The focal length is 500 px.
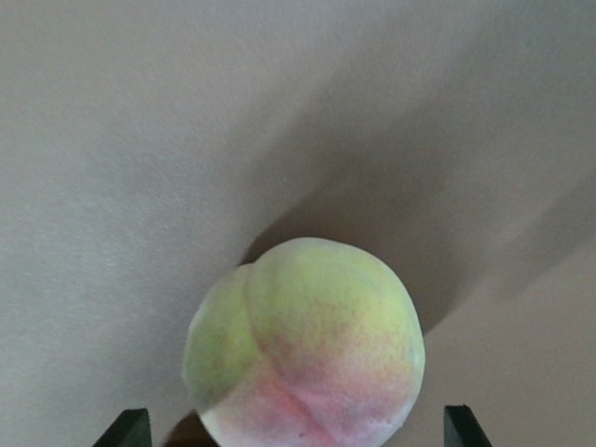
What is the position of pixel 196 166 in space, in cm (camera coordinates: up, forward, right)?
(2.0, 17.7, -3.5)

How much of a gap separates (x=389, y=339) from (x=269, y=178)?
0.07 m

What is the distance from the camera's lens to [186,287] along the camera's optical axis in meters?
0.19

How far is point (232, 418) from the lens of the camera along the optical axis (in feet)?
0.45

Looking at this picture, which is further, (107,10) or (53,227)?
(53,227)

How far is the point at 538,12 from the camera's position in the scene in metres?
0.15

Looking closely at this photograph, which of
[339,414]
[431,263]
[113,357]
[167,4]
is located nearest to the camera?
[339,414]

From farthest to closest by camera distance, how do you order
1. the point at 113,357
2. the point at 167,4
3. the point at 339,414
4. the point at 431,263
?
the point at 113,357
the point at 431,263
the point at 167,4
the point at 339,414

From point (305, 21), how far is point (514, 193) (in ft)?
0.30

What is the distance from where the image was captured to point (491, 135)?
0.541ft

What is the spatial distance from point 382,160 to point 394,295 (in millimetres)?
49

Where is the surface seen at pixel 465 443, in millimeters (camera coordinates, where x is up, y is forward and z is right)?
(-56, 121, 42)

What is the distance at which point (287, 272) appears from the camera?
0.485ft

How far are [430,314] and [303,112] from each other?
0.299ft

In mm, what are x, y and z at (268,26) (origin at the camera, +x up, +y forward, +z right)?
(62, 159, -9)

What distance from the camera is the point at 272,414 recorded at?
13.5cm

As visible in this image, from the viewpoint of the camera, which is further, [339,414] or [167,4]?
[167,4]

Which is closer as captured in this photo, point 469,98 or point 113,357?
point 469,98

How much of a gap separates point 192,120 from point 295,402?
0.10m

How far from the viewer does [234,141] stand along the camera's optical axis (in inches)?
6.80

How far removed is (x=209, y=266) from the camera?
0.624ft

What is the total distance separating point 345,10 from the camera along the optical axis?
155 millimetres

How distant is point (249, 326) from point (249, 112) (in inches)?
2.83
